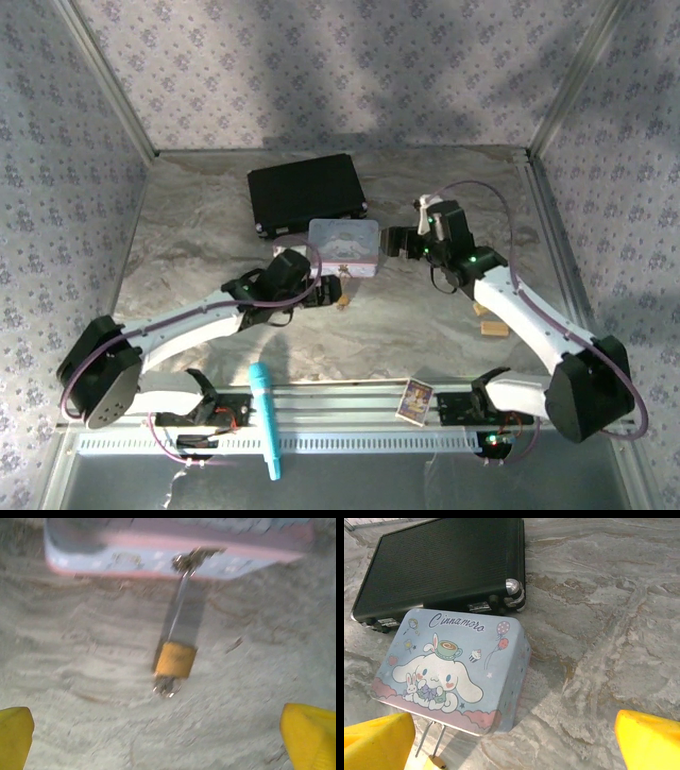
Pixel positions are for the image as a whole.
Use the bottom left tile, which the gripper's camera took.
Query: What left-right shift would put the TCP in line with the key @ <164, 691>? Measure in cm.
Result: Looks like 1.1 cm to the right.
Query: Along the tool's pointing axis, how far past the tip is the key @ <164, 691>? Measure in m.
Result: 0.083 m more.
